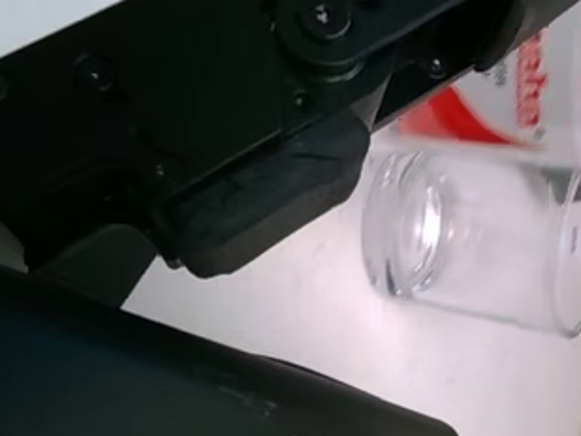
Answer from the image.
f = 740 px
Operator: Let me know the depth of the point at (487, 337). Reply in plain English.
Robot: Measured from the camera, the point at (487, 337) is 43.7 cm away.
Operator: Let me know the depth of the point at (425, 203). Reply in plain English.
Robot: Measured from the camera, the point at (425, 203) is 31.6 cm away.
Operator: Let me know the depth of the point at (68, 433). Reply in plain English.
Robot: Measured from the camera, the point at (68, 433) is 5.8 cm away.
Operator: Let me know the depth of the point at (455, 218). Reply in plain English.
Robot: Measured from the camera, the point at (455, 218) is 31.1 cm away.
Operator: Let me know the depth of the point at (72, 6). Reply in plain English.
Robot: Measured from the camera, the point at (72, 6) is 19.0 cm away.
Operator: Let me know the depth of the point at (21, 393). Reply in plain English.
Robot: Measured from the camera, the point at (21, 393) is 5.6 cm away.
